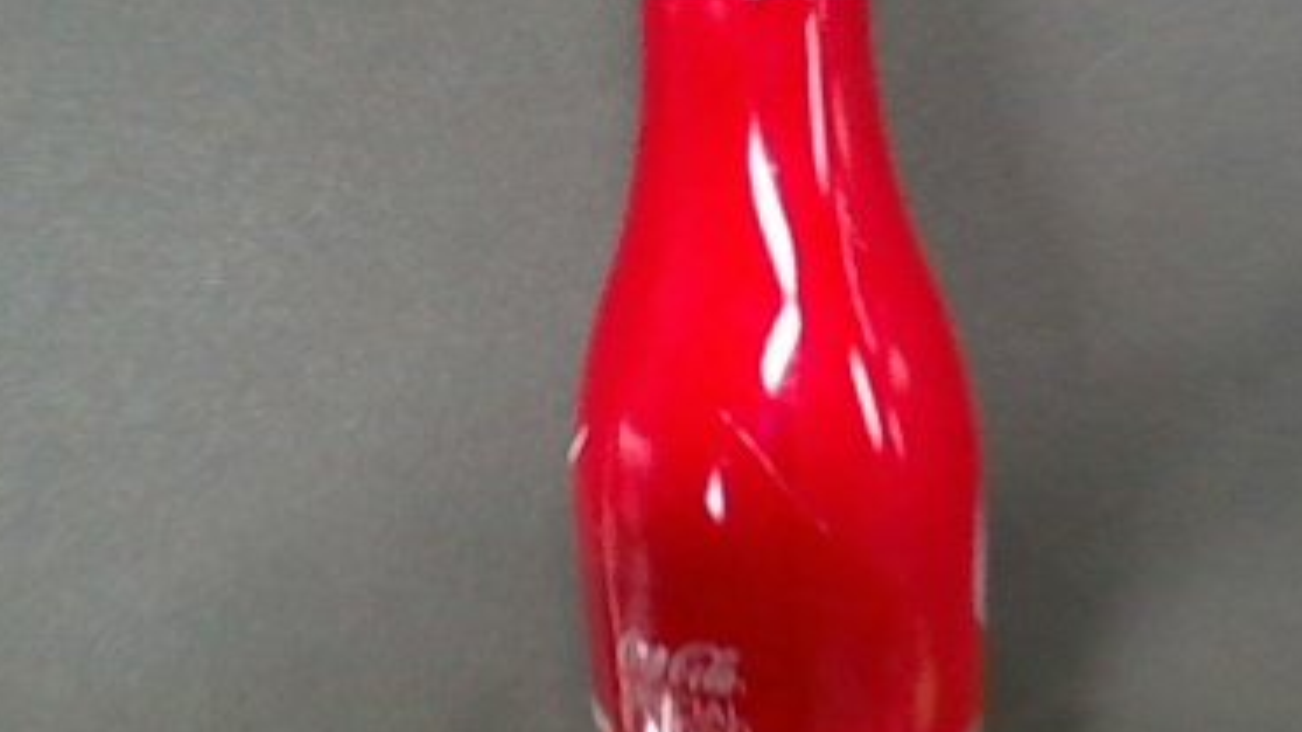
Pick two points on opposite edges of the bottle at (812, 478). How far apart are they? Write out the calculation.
Real size: about 4.4 cm
Edges: (575, 482), (978, 476)
Apparent size = sqrt((978 - 575)^2 + (482 - 476)^2) = 403 px
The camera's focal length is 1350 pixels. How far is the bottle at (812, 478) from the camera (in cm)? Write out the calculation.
Distance = focal length * real size / apparent size = 1350 * 4.4 / 403 = 14.7 cm
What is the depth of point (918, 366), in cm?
14.5
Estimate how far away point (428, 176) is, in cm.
18.4
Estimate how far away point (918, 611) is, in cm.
14.4
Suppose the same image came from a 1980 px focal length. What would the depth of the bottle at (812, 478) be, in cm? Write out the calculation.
Distance = focal length * real size / apparent size = 1980 * 4.4 / 403 = 21.6 cm
